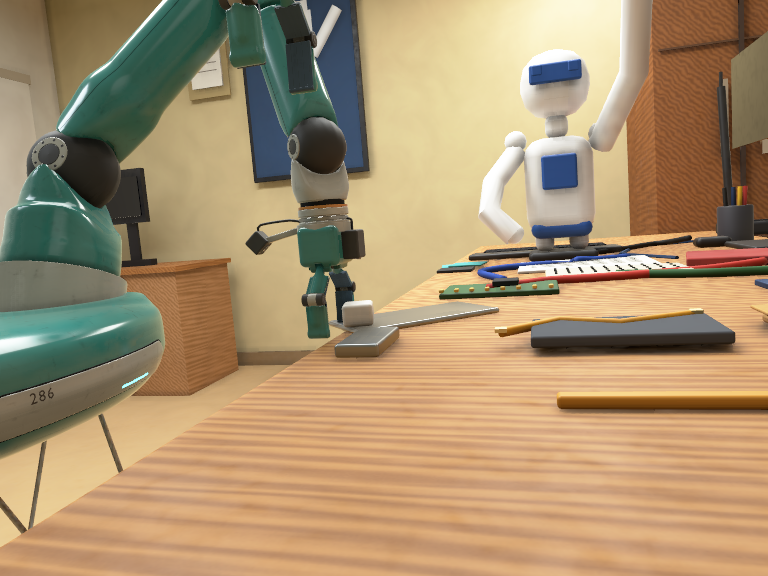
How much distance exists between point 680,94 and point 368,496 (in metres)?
2.587

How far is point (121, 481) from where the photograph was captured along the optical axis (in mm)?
354

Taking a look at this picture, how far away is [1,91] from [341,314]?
3.972 meters

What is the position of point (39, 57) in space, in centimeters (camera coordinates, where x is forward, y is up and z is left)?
(408.0, 158.5, 236.9)

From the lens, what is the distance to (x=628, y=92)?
1.434 meters

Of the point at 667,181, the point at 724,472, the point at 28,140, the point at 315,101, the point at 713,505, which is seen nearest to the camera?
the point at 713,505

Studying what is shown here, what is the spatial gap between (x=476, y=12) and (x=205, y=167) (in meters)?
1.988

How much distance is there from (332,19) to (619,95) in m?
2.556

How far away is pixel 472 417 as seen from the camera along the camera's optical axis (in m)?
0.416

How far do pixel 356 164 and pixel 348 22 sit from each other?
0.840 meters

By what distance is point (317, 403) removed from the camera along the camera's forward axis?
1.570 feet

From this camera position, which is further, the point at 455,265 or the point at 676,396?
the point at 455,265

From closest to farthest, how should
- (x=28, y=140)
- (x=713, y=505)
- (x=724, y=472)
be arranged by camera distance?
(x=713, y=505) < (x=724, y=472) < (x=28, y=140)

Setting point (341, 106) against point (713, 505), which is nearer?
point (713, 505)

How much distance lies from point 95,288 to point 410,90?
10.390 feet

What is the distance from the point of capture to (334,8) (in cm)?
353.9

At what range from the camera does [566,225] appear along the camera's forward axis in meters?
1.579

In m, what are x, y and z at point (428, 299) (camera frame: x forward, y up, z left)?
(1.040, -0.020, -0.078)

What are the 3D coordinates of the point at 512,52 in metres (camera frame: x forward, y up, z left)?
(3.416, 1.356, -0.740)

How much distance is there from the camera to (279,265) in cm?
395.2

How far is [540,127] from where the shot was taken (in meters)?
3.430

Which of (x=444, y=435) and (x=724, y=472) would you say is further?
(x=444, y=435)

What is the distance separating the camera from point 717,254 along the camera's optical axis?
1.217 metres
